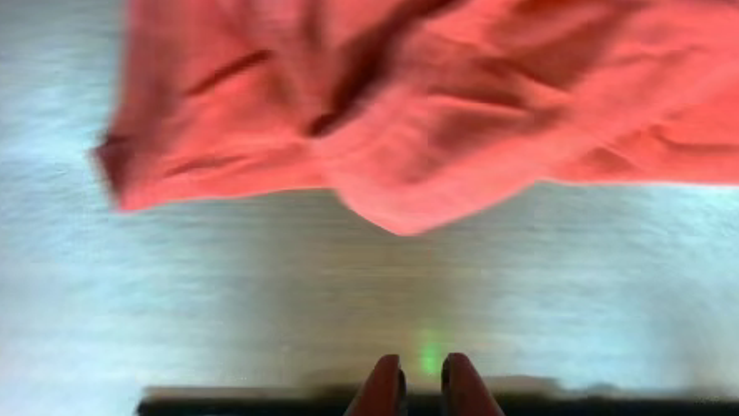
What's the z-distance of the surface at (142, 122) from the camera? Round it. 19 centimetres
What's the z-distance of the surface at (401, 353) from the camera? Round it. 33 centimetres
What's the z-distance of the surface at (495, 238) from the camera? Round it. 26 centimetres
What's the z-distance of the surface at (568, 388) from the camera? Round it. 36 centimetres
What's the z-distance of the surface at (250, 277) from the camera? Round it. 28 centimetres
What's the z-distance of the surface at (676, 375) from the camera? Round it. 35 centimetres
